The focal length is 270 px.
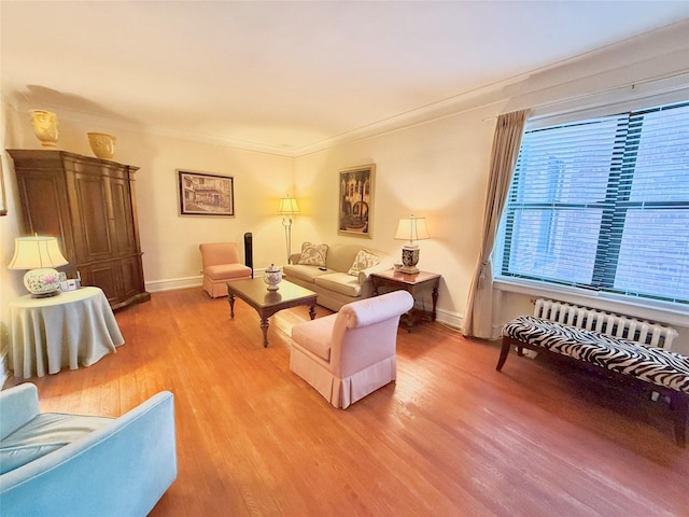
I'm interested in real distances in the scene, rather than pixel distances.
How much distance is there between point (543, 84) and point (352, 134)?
2.48m

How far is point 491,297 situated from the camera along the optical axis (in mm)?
2947

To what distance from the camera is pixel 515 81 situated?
262cm

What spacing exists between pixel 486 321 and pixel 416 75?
2.57 m

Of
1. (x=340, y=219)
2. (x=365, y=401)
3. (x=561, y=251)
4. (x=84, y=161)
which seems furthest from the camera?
(x=340, y=219)

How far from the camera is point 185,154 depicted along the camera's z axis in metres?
4.52

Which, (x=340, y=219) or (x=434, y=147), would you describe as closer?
(x=434, y=147)

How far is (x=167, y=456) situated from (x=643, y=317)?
11.1ft

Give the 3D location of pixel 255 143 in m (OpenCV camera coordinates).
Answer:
(-1.64, -2.12, 5.08)

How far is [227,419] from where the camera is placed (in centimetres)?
184

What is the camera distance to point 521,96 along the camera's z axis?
267cm

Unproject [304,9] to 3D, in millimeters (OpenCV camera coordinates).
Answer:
(-254, -1571, 1731)

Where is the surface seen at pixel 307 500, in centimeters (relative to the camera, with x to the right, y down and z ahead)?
(-18, 117, 133)

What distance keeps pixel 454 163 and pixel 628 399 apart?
2.60 m

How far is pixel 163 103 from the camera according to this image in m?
3.29

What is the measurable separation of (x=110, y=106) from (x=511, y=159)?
4.66m

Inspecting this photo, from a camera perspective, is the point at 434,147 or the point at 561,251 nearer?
the point at 561,251

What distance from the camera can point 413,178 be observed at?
11.9ft

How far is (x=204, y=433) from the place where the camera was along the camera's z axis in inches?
67.8

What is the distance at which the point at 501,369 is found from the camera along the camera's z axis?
8.14 ft

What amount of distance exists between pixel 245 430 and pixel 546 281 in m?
2.95

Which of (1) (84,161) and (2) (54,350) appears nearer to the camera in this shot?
(2) (54,350)

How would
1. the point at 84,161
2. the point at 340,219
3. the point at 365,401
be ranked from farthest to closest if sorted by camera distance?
the point at 340,219 → the point at 84,161 → the point at 365,401
